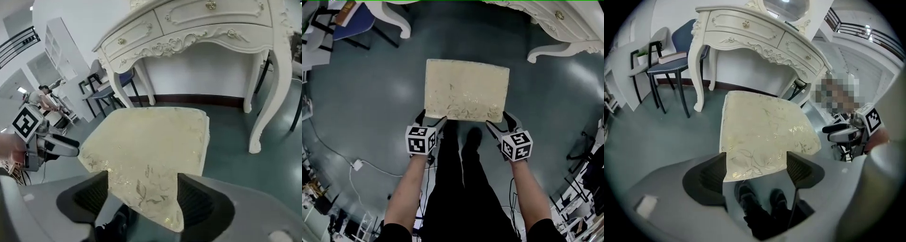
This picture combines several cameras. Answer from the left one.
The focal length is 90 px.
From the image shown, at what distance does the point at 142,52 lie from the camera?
0.396 metres

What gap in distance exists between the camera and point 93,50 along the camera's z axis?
0.481 m

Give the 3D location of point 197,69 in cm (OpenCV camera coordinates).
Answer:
(37.7, -41.8, 68.3)

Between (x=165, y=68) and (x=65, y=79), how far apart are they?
2.150 metres

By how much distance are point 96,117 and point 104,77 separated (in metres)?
0.718

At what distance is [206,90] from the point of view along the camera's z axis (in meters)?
0.763

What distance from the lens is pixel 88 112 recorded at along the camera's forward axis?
142.1 cm

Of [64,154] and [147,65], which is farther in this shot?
[147,65]

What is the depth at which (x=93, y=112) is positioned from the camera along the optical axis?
1.462m

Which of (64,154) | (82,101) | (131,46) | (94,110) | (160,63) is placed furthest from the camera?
(94,110)

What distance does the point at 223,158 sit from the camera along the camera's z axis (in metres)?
0.512

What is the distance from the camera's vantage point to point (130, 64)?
46.7cm

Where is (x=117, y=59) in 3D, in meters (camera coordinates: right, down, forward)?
(-0.178, -0.351, 0.465)

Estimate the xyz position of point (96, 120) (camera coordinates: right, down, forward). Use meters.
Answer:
(-0.905, -0.018, 1.409)

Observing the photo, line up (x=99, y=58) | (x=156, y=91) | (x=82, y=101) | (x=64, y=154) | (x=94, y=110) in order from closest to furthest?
(x=64, y=154) → (x=99, y=58) → (x=156, y=91) → (x=82, y=101) → (x=94, y=110)

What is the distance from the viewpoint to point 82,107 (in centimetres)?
132.1

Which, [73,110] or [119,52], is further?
[73,110]

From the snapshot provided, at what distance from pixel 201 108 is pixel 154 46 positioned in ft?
2.265

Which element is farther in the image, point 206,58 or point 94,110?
point 94,110

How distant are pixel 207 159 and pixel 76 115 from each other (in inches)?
94.10

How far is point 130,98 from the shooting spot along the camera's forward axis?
137.1 centimetres

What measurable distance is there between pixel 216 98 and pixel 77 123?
7.793 ft

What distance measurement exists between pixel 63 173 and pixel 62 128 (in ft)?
5.160
